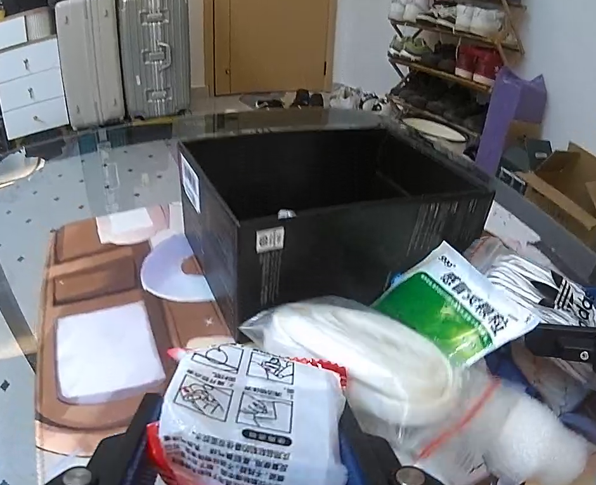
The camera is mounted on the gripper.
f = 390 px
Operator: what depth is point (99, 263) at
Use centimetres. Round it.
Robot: ~25 centimetres
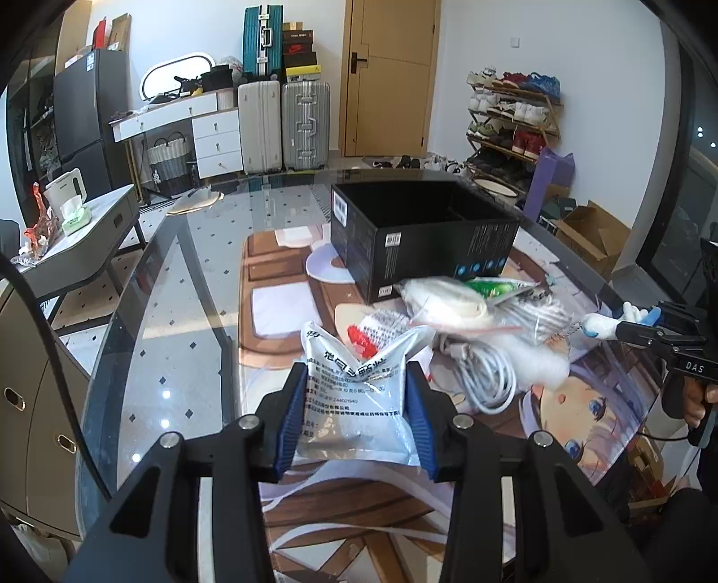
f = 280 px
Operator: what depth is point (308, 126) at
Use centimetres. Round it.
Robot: ~166 centimetres
